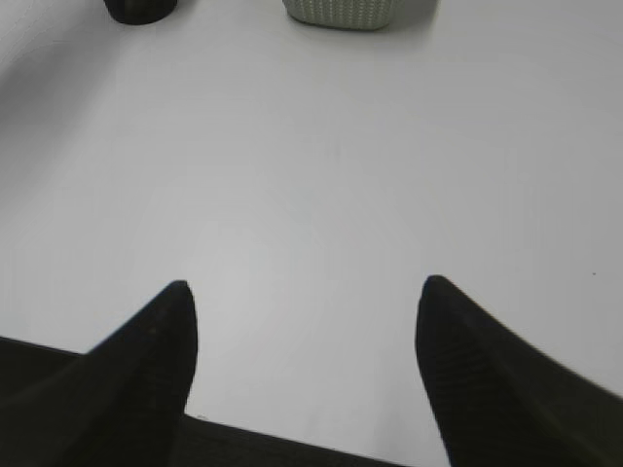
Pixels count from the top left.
i need the depth for the spot at pixel (227, 428)
1. 31.2 cm 2. 6.5 cm 3. 3.0 cm 4. 14.3 cm
1
what depth is the spot at pixel (185, 34) at
1. 50.0 cm 2. 10.8 cm 3. 23.2 cm
1
Could you estimate how far the spot at pixel (449, 235) is from the camera?
1. 55.4 cm 2. 37.7 cm
2
Give me the depth of the spot at pixel (28, 354).
1. 33.8 cm 2. 18.6 cm
1
From the camera, how far is the spot at pixel (352, 68)?
1. 171.4 cm 2. 47.1 cm 3. 89.8 cm
2
